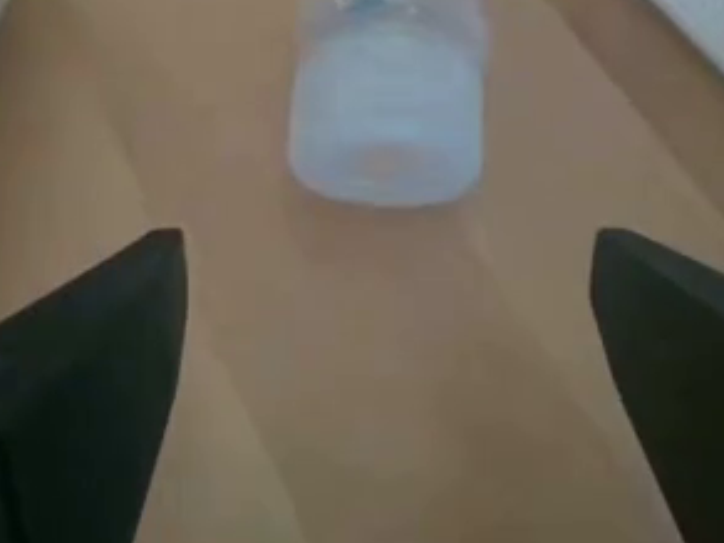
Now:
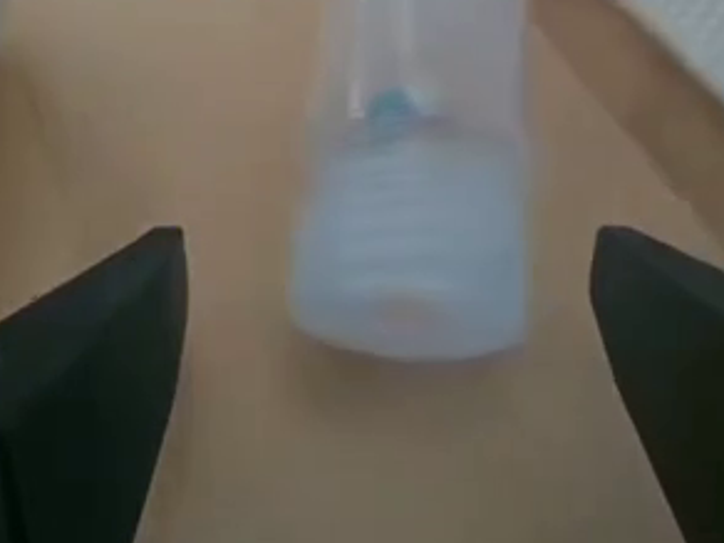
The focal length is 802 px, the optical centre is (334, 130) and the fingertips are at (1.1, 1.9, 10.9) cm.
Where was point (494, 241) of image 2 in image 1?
[456, 108]
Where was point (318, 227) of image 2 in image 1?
[312, 97]
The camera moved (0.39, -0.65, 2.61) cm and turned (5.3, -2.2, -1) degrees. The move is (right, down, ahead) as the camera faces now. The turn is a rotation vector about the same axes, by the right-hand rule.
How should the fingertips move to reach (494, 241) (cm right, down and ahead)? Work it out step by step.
In image 1: (456, 108)
Lens distortion: small
With the camera's turn undone = (456, 108) rotated by (-5.3, 2.2, 1) degrees = (488, 185)
Disparity in y = 185 − 241 = -56 px
Pixels from centre = 185 − 130 = 55 px
Depth = (focal length × move down − pixels from centre × move ahead) / disparity = (802 × (-0.65) − 55 × 2.61) / (-56) = (-521.3 − 143.55) / (-56) = -664.85 / (-56) = 11.9 cm
Right of the camera = (x − centre x) × depth / focal length = (494 − 334) × 11.9 / 802 = 2.4 cm
Down from the camera = (y − centre y) × depth / focal length = (241 − 130) × 11.9 / 802 = 1.6 cm
Offset = (right, down, depth) − fingertips = (2.4, 1.6, 11.9) − (1.1, 1.9, 10.9) = (1.3, -0.3, 1.0) cm
Would closing now pinch that exact spot? maybe
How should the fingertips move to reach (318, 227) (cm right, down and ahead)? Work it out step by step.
In image 1: (312, 97)
Lens distortion: small
With the camera's turn undone = (312, 97) rotated by (-5.3, 2.2, 1) degrees = (343, 171)
Disparity in y = 171 − 227 = -56 px
Pixels from centre = 171 − 130 = 41 px
Depth = (focal length × move down − pixels from centre × move ahead) / disparity = (802 × (-0.65) − 41 × 2.61) / (-56) = (-521.3 − 107.01) / (-56) = -628.31 / (-56) = 11.2 cm
Right of the camera = (x − centre x) × depth / focal length = (318 − 334) × 11.2 / 802 = -0.2 cm
Down from the camera = (y − centre y) × depth / focal length = (227 − 130) × 11.2 / 802 = 1.4 cm
Offset = (right, down, depth) − fingertips = (-0.2, 1.4, 11.2) − (1.1, 1.9, 10.9) = (-1.3, -0.5, 0.3) cm
Would closing now pinch that exact spot? yes
